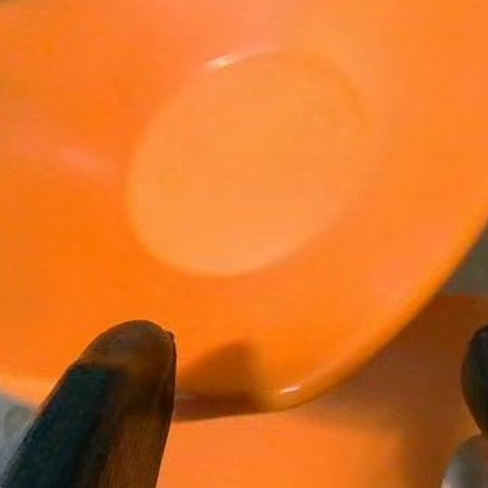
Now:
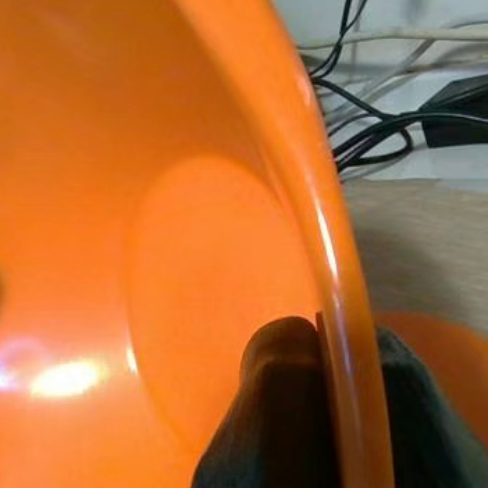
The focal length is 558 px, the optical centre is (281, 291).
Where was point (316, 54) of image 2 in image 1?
hidden
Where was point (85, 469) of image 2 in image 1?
hidden
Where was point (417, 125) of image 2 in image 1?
out of view
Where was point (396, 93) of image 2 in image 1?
out of view
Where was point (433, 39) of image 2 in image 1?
out of view
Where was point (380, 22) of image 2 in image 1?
out of view
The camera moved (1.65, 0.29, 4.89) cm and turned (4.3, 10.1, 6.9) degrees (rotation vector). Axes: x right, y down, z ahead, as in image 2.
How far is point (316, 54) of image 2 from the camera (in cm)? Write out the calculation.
Same point in image 1: hidden, so can't triangulate
Depth: about 50.8 cm
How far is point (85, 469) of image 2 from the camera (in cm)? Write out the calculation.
Same point in image 1: hidden, so can't triangulate
Depth: about 18.9 cm
